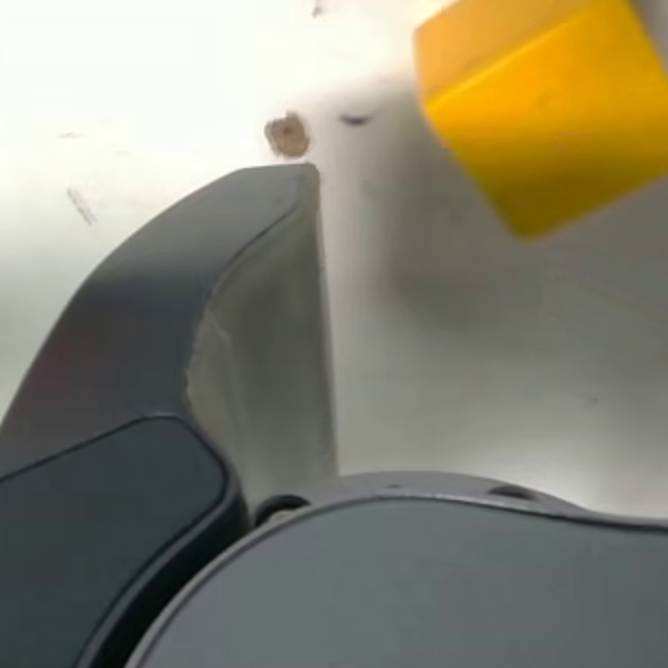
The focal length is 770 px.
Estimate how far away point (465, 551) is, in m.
0.058
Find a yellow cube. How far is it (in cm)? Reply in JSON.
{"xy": [555, 81], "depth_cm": 13.8}
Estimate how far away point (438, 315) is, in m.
0.228
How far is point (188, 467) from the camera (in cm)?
7.0
